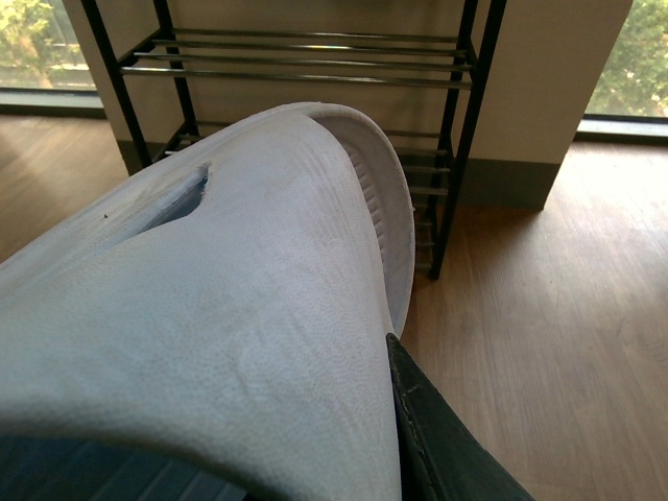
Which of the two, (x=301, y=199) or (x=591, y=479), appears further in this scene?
(x=591, y=479)

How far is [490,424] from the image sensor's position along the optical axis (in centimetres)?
55.2

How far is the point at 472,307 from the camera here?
68.9 centimetres

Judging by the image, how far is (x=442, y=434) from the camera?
0.06 m

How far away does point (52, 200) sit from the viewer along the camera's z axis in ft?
2.99

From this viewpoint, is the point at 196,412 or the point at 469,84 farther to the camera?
the point at 469,84

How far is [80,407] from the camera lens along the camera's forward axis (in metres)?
0.07

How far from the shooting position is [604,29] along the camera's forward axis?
2.115 feet

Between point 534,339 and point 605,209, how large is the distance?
42.2 cm

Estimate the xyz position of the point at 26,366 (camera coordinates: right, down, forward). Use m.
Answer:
(-0.047, 0.017, 0.063)

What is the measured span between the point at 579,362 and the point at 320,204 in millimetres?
679

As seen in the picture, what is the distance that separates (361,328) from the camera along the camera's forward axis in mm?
69

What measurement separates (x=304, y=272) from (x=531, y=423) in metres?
0.60

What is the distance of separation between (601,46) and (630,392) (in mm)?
538

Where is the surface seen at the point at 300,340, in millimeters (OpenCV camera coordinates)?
(-5, 13, 62)

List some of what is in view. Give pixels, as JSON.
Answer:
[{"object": "rack", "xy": [312, 64]}]

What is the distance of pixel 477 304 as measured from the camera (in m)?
0.69

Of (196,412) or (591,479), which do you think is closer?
(196,412)
